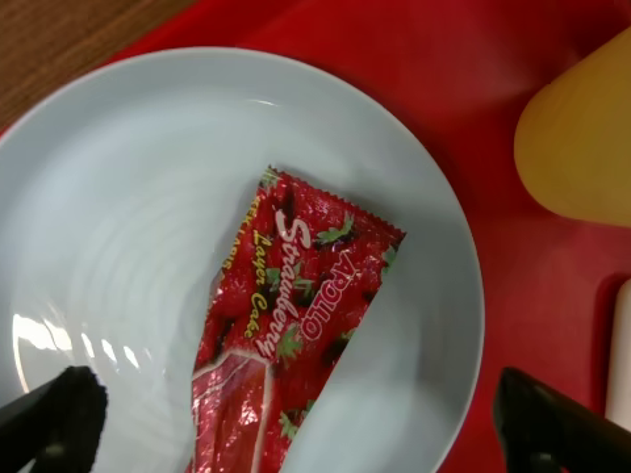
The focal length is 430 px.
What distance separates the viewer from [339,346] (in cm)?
15.4

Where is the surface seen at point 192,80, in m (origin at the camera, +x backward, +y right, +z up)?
(-0.146, -0.043, 0.054)

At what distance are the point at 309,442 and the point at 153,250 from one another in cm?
9.6

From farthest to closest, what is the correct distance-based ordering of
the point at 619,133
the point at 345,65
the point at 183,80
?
the point at 345,65, the point at 183,80, the point at 619,133

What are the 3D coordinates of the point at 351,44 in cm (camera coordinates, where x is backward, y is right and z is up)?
(-16.6, 1.4, 7.5)

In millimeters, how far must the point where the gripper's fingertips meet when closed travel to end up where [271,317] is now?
55

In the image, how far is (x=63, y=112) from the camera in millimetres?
136

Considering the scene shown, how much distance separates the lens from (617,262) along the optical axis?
0.606ft

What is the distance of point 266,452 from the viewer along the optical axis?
0.148 m

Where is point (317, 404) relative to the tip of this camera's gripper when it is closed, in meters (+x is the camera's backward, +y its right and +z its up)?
(-0.071, 0.005, -0.031)

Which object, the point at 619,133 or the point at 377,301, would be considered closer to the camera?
the point at 619,133

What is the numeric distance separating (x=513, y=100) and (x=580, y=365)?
0.115m

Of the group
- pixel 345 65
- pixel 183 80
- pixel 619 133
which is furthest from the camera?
pixel 345 65

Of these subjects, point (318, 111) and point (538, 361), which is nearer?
point (318, 111)

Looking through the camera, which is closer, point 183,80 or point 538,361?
point 183,80

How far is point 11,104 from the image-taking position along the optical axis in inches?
5.99

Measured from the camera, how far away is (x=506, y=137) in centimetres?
17.6

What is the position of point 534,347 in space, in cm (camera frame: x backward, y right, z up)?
(-18.1, 9.1, -4.6)

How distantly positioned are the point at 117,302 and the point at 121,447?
0.054 metres

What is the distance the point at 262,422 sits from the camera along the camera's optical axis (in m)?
0.148

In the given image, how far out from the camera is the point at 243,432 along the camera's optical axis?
14.7 cm

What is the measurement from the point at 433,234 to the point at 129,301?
0.117m

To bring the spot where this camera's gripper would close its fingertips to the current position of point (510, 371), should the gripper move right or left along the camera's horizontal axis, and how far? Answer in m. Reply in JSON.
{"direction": "right", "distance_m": 0.046}

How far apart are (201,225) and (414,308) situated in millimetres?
88

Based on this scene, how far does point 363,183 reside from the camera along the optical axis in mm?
165

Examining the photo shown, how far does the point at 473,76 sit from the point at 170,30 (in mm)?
118

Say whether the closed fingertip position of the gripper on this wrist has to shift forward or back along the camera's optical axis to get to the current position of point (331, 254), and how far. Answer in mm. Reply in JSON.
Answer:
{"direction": "forward", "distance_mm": 58}
